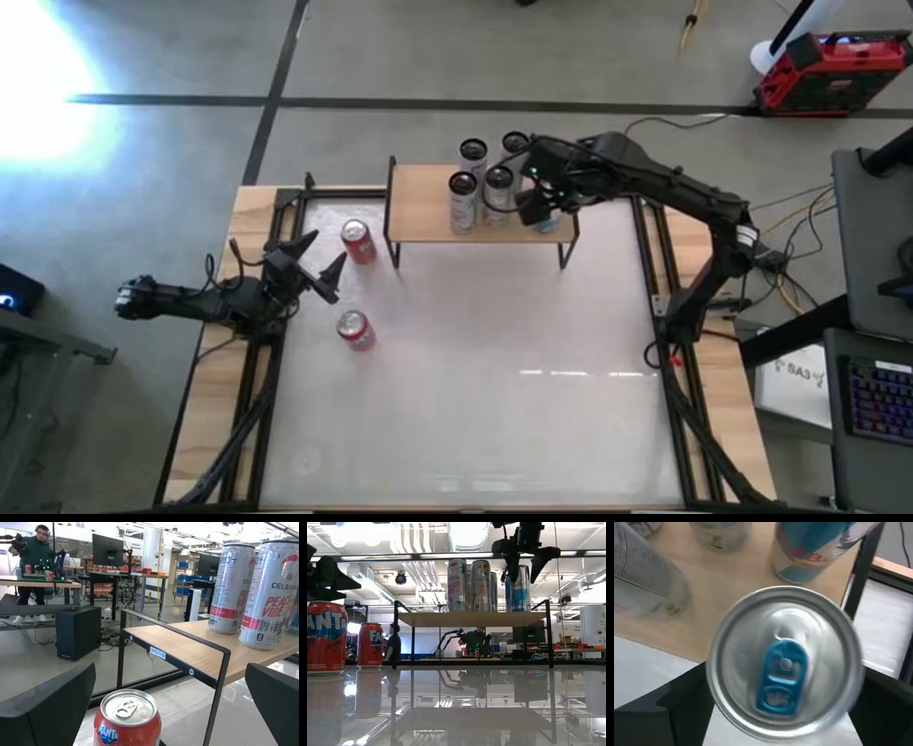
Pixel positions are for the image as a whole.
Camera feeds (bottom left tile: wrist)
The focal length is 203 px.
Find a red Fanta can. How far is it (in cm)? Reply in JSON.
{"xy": [125, 718], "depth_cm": 17.7}
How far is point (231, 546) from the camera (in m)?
0.344
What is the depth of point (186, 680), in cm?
50.2
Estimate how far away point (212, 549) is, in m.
5.157
